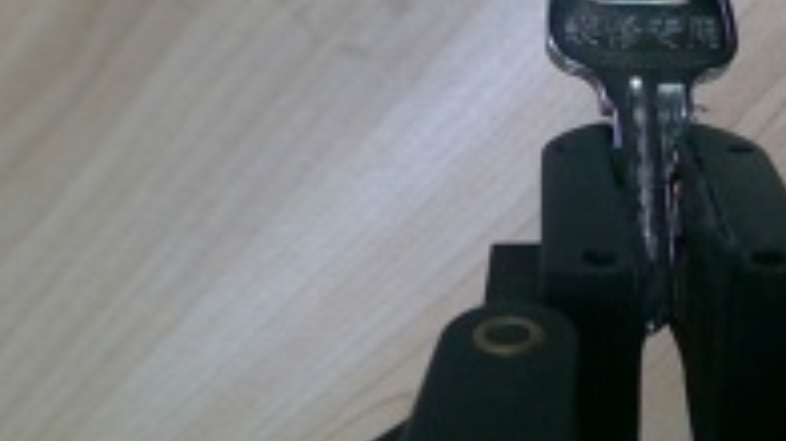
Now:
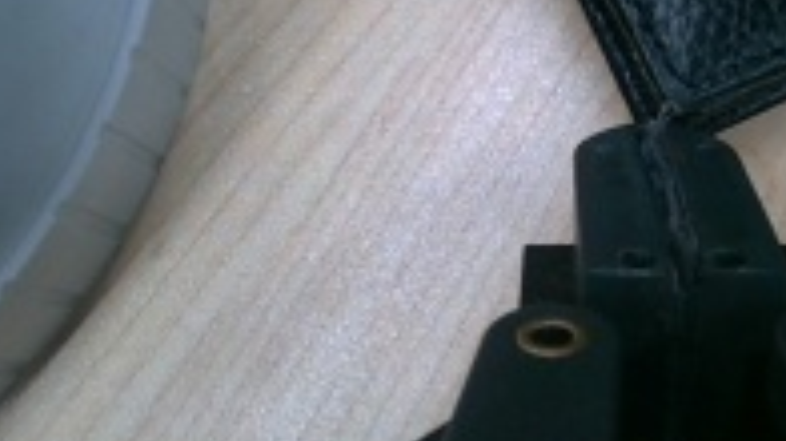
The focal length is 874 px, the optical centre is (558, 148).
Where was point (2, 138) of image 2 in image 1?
out of view
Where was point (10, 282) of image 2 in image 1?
out of view
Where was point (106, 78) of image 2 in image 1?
out of view
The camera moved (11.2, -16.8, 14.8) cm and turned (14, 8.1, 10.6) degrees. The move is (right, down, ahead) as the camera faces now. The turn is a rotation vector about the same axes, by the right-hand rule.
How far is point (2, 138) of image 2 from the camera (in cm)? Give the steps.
Match in image 1: out of view, so can't triangulate
Depth ≈ 10.3 cm
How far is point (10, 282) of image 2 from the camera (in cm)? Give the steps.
Match in image 1: out of view, so can't triangulate
Depth ≈ 9.9 cm
